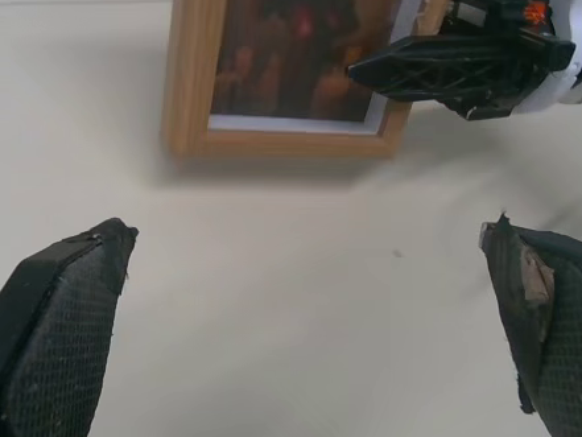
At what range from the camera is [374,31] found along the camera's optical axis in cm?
23.9

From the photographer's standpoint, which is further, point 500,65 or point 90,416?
point 500,65

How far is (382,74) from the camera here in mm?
236

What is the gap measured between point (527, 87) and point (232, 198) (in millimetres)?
157

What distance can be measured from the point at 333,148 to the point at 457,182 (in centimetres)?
11.0

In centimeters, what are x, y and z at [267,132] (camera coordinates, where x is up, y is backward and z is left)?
(4.1, -24.7, 1.1)

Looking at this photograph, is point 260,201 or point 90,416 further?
point 260,201

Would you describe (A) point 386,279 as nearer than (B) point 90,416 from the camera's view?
No

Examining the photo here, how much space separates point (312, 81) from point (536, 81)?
11.3 cm

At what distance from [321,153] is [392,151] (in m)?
0.042

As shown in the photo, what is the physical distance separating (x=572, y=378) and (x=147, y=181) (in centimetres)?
19.9

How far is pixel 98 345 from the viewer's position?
8.6 cm

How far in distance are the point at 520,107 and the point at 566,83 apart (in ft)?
0.078

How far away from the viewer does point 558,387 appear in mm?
80

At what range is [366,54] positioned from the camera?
242 mm

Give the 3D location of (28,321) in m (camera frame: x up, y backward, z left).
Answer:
(-0.013, -0.064, 0.033)

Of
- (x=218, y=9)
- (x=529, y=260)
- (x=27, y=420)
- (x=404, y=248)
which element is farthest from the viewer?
(x=404, y=248)

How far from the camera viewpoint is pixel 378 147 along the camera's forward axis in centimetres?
27.2

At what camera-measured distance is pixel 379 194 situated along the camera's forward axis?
30.0cm

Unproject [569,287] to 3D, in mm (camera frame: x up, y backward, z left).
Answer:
(-10, -77, -40)

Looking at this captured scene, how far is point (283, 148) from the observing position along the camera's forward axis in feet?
0.826

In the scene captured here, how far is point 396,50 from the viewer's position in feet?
0.758

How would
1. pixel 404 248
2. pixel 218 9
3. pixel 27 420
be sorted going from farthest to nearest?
pixel 404 248 > pixel 218 9 > pixel 27 420
